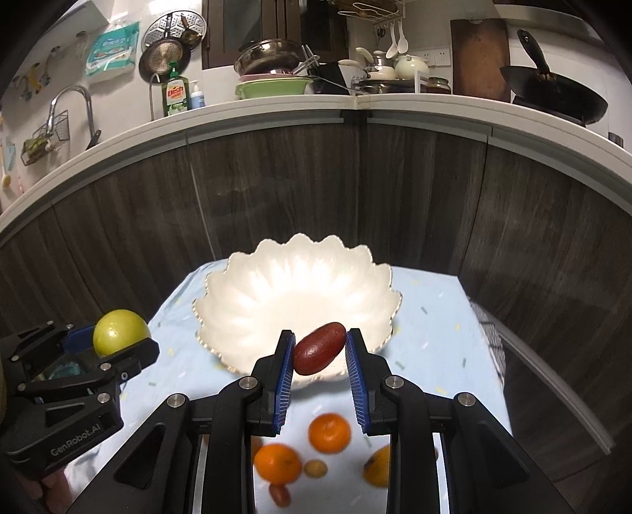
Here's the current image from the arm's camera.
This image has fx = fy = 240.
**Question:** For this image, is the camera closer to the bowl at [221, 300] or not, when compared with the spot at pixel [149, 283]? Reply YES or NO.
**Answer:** YES

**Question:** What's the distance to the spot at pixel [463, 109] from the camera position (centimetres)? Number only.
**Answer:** 28.6

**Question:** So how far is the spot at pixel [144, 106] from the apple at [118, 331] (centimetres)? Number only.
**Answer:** 97.4

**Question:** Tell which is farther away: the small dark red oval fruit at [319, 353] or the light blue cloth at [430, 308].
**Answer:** light blue cloth

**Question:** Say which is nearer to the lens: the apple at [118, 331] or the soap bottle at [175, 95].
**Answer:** apple

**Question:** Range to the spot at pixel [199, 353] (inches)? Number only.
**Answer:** 12.3

